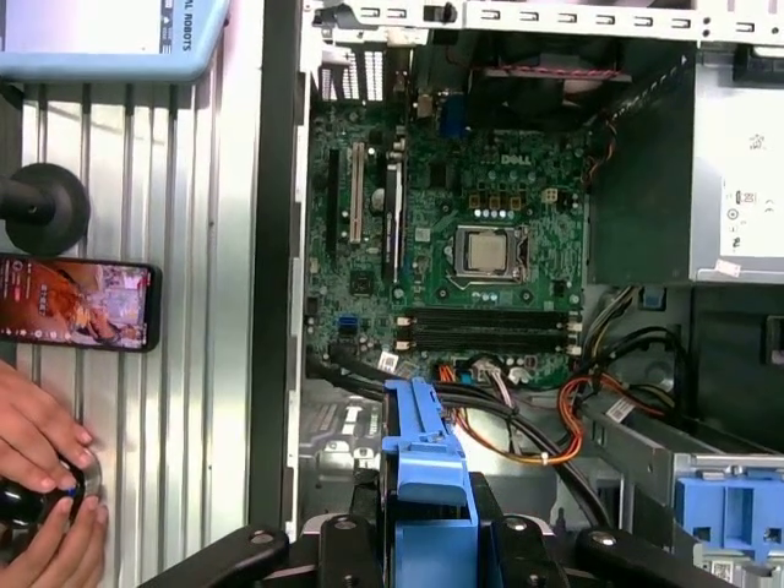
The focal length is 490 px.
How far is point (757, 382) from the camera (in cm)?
36.0
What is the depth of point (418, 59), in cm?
33.6
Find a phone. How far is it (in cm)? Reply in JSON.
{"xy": [61, 300], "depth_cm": 42.8}
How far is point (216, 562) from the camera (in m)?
0.094
